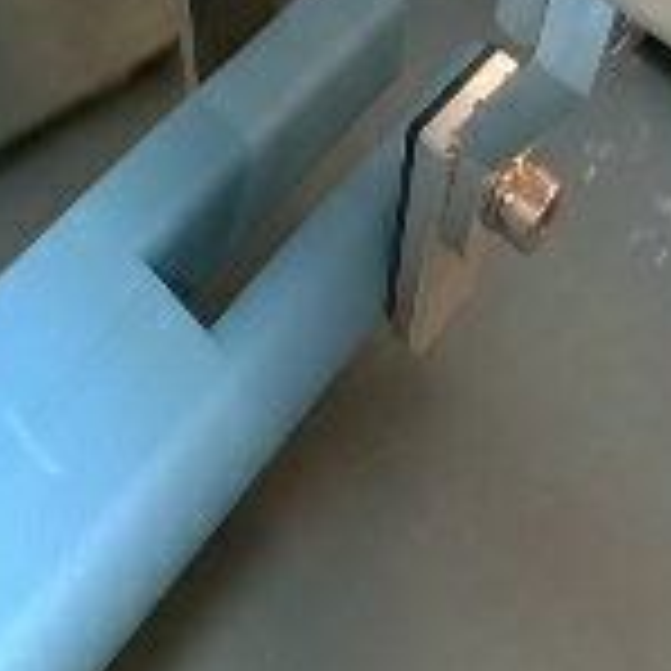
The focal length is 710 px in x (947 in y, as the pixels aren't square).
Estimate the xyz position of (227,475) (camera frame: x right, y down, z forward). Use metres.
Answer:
(-0.018, 0.018, 0.118)

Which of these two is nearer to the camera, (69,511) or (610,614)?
(69,511)

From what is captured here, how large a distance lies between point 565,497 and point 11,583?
0.371ft

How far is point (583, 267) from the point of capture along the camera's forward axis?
0.191 m

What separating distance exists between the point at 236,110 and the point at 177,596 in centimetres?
7.5

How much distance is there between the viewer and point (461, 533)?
151mm

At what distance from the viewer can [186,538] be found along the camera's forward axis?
11.5 centimetres

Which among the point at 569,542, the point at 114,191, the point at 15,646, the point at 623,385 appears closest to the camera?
the point at 15,646

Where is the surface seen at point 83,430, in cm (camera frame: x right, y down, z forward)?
(-4.0, 1.1, 11.0)

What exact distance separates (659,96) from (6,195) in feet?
0.657

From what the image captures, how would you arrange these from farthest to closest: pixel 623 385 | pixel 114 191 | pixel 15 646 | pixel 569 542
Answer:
pixel 623 385 > pixel 569 542 > pixel 114 191 > pixel 15 646

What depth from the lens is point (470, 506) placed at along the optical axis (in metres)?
0.154

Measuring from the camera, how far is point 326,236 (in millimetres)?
133

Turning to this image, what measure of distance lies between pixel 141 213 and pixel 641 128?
6.39 inches

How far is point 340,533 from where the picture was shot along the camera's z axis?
0.486 feet

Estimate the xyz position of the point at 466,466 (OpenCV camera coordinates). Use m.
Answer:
(0.029, 0.022, 0.159)

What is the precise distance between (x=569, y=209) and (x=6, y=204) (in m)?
0.156

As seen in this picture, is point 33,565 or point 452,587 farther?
point 452,587

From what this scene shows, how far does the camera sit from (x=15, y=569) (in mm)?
100

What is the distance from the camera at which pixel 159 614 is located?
136mm

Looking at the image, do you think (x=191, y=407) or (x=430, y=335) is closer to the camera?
(x=191, y=407)

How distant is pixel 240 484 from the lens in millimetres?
123

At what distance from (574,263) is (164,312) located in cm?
11.8
